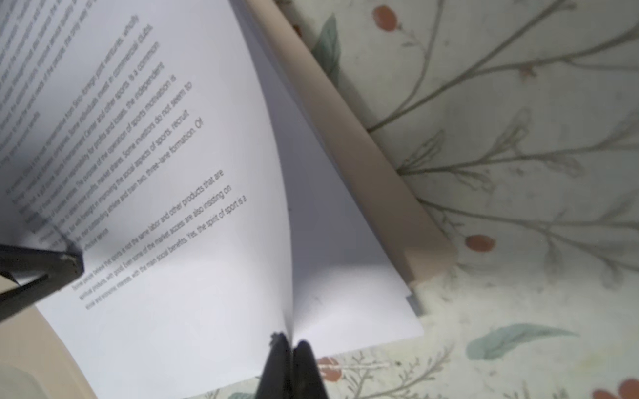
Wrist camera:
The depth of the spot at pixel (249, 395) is 166 mm.
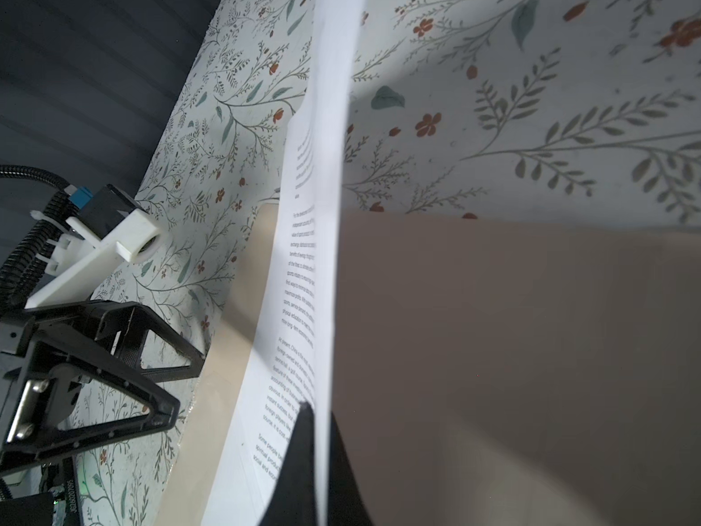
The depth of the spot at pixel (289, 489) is 63 mm.
